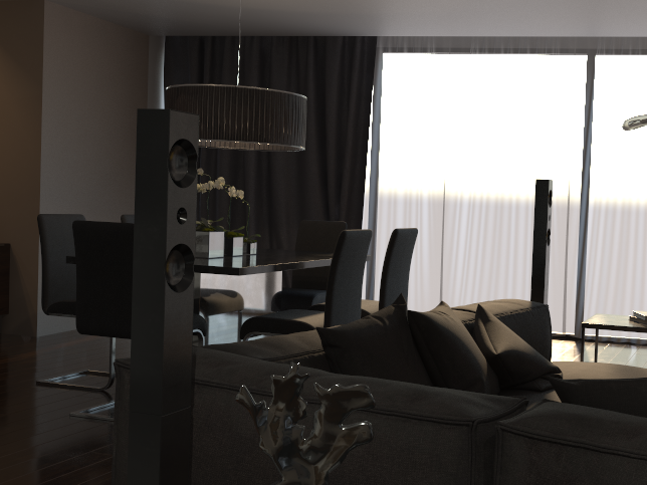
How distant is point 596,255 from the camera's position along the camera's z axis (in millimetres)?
7230

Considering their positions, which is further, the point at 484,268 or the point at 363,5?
the point at 484,268

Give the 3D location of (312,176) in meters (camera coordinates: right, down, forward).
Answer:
(-0.08, -0.59, 7.95)

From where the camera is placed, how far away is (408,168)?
25.8ft

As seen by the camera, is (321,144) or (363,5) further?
(321,144)

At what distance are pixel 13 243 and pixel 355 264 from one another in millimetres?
3454

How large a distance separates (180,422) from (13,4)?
6.03 m

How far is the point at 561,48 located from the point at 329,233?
2.69 metres

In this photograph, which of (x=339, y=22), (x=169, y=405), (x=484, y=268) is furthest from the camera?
(x=484, y=268)

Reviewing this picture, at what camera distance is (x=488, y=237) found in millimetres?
7566

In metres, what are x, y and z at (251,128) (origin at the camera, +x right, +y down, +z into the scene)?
(-0.39, -0.63, 5.04)

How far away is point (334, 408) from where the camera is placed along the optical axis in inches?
57.2

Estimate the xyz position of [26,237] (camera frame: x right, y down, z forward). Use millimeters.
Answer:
(-2176, -39, 7108)

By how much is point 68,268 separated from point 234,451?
144 inches

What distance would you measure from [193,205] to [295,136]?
345 cm

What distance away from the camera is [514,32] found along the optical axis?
683 cm

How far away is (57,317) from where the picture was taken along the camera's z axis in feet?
23.9

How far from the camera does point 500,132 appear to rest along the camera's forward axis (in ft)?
24.7

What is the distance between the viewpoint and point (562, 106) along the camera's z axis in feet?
24.1

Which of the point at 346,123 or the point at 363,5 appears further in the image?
the point at 346,123

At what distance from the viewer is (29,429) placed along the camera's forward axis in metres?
4.38

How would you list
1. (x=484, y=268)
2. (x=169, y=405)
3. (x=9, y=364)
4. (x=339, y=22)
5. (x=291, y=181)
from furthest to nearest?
(x=291, y=181)
(x=484, y=268)
(x=339, y=22)
(x=9, y=364)
(x=169, y=405)

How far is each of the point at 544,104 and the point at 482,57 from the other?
0.68 meters
